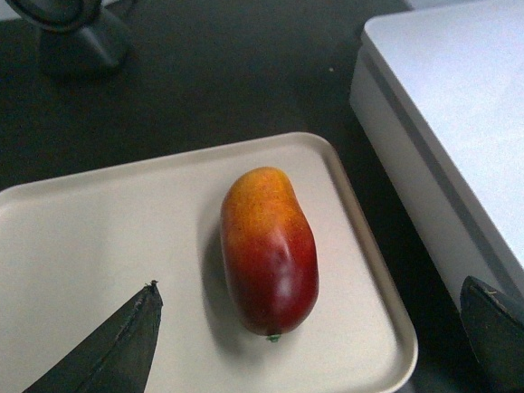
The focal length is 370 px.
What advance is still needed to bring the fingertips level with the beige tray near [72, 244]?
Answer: The forward offset of the beige tray near [72, 244] from the gripper's fingertips along the gripper's pointing direction is 16.3 cm.
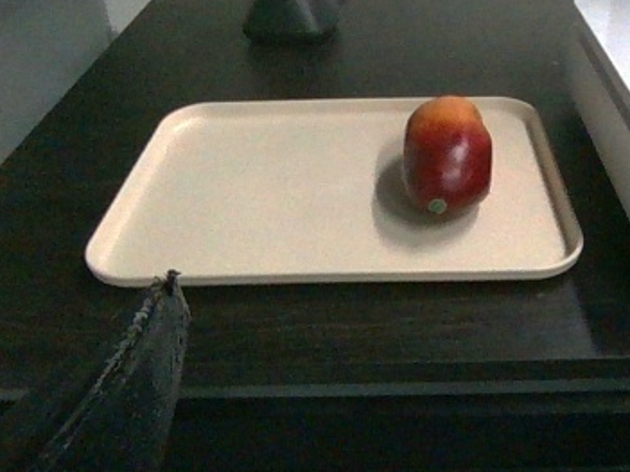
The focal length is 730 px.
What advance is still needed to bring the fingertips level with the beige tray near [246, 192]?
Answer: The forward offset of the beige tray near [246, 192] from the gripper's fingertips along the gripper's pointing direction is 34.7 cm.
